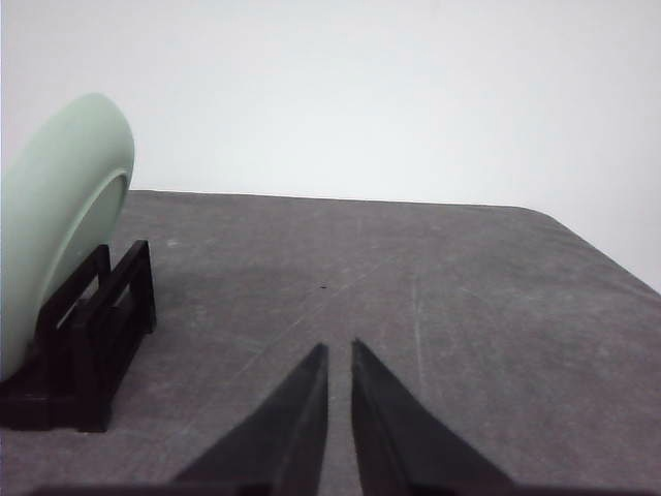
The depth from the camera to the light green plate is 23.6 cm.
